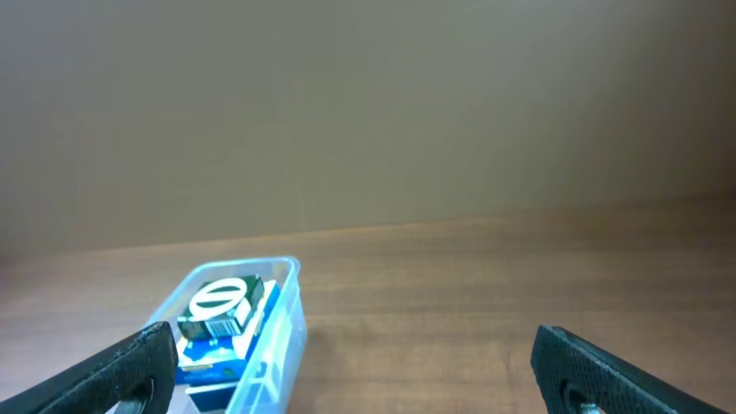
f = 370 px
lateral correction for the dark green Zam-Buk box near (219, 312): Left
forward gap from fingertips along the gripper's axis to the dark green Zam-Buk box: 201 millimetres
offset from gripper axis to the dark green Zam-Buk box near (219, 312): Left: 137 millimetres, down: 163 millimetres
